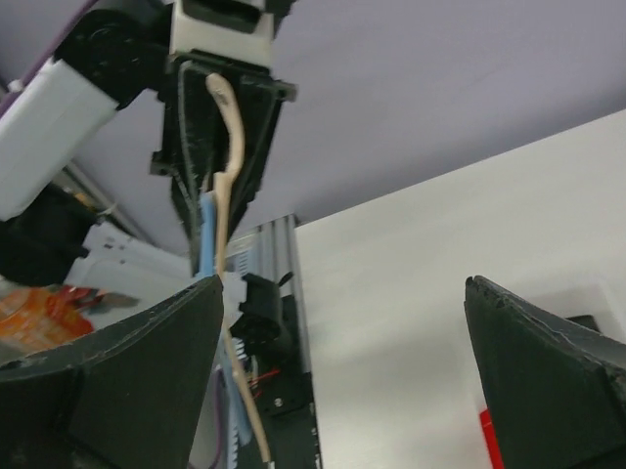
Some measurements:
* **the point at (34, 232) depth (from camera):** 0.43 m
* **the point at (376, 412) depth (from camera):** 0.54 m
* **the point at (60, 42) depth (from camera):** 0.31 m
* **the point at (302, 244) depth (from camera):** 0.81 m
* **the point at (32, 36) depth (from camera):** 0.62 m
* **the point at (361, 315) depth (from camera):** 0.66 m
